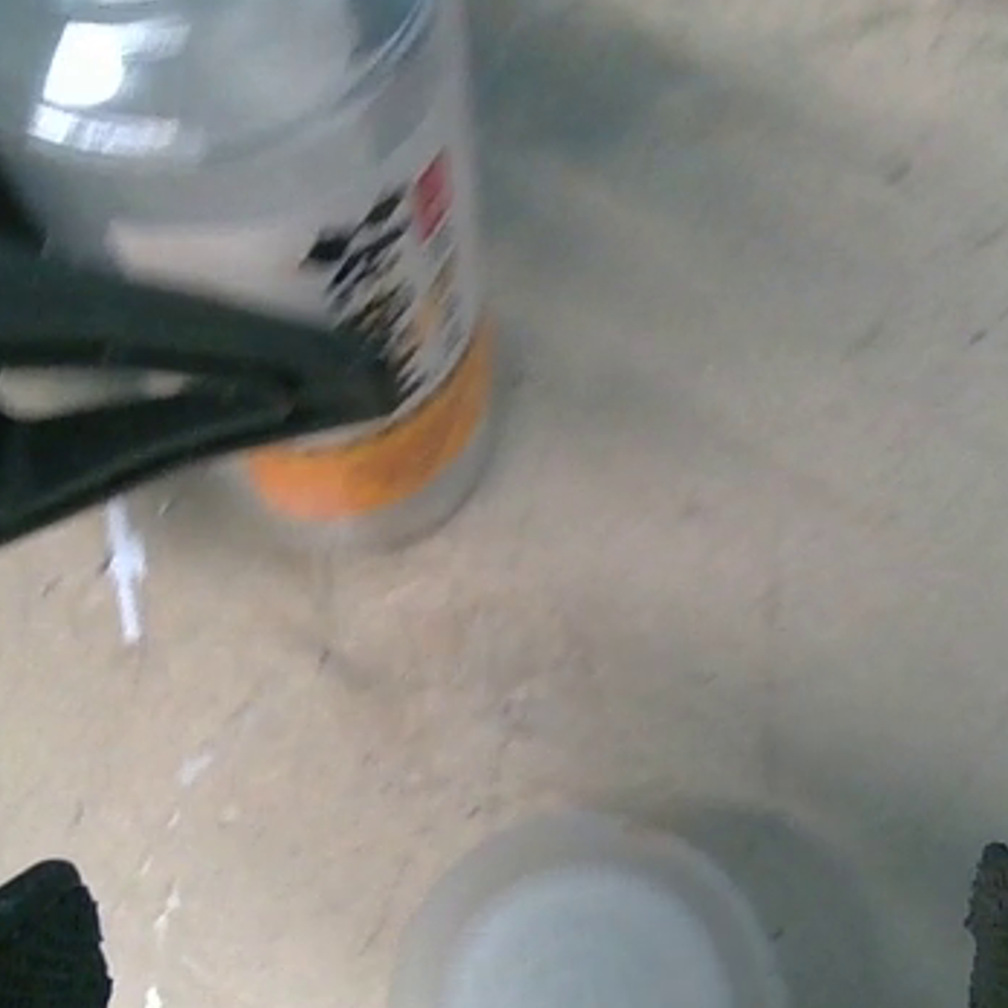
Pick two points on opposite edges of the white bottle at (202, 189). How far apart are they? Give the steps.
Real span ≈ 5.3 cm
Endpoints: (28, 204), (473, 168)
Span in pixels = √((473 - 28)² + (204 - 168)²) = 446 px
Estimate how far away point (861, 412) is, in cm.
22.4
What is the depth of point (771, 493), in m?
0.220
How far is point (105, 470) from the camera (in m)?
0.159
